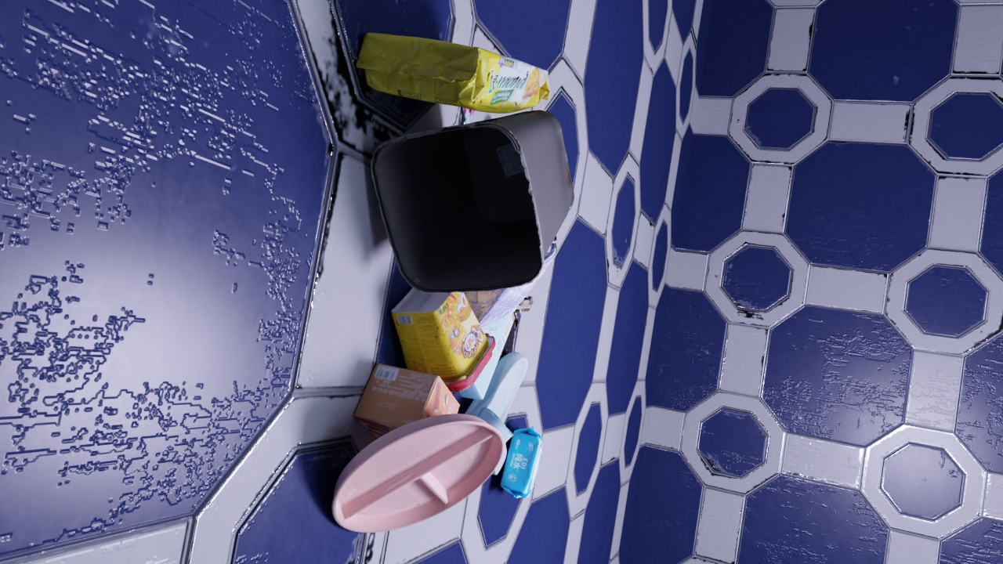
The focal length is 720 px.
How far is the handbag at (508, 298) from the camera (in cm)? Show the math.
Opposite edges: (468, 300), (558, 248)
Actual size ≈ 15.6 cm
Size in the image = √((558 − 468)² + (300 − 248)²) = 104 px
Depth = focal length × actual size / size in the image = 720 × 15.6 / 104 = 108.0 cm
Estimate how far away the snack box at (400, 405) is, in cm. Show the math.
Opposite edges: (356, 406), (459, 406)
Actual size ≈ 13.5 cm
Size in the image = 459 − 356 = 103 px
Depth = focal length × actual size / size in the image = 720 × 13.5 / 103 = 94.4 cm
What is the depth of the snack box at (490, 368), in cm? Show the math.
Opposite edges: (514, 313), (467, 398)
Actual size ≈ 16.0 cm
Size in the image = √((514 − 467)² + (398 − 313)²) = 97 px
Depth = focal length × actual size / size in the image = 720 × 16.0 / 97 = 118.8 cm
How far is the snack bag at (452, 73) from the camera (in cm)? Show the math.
Opposite edges: (357, 58), (549, 93)
Actual size ≈ 23.9 cm
Size in the image = √((549 − 357)² + (93 − 58)²) = 195 px
Depth = focal length × actual size / size in the image = 720 × 23.9 / 195 = 88.2 cm
